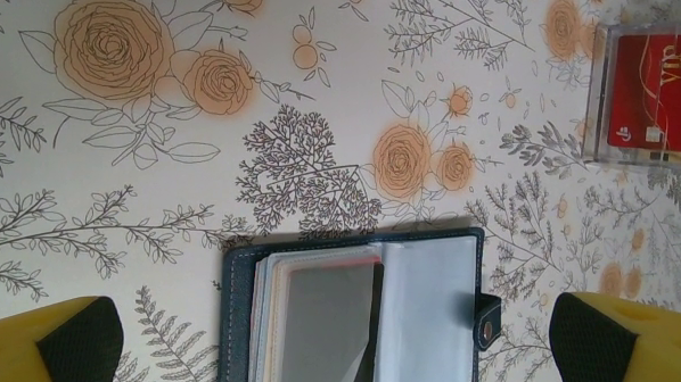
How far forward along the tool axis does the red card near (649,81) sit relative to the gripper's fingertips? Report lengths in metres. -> ~0.249 m
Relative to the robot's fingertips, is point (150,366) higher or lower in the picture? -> lower
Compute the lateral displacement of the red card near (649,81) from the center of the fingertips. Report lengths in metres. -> 0.238 m to the right
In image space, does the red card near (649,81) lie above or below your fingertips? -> above
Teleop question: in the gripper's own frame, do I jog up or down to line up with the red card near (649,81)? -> down
